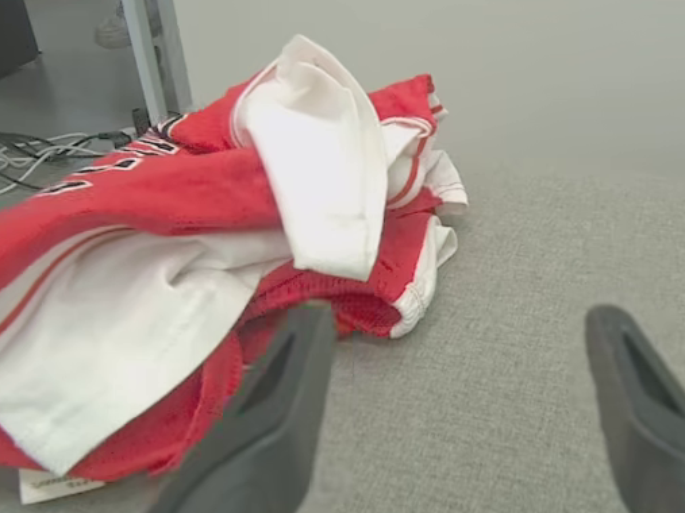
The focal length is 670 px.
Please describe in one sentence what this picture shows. A crumpled red and white garment with dark-outlined white lettering lies on a grey textured surface, with two dark gripper fingers in the foreground and a pale wall behind.
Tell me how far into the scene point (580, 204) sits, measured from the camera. ~39.3 centimeters.
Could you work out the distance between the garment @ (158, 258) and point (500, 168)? ~27.7 centimeters.
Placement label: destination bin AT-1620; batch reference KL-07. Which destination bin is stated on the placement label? The stated destination bin is AT-1620.
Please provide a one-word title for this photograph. Laundry
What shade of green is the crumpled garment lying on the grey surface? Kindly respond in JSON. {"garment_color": "red and white", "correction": "The garment is not green; it is red and white."}
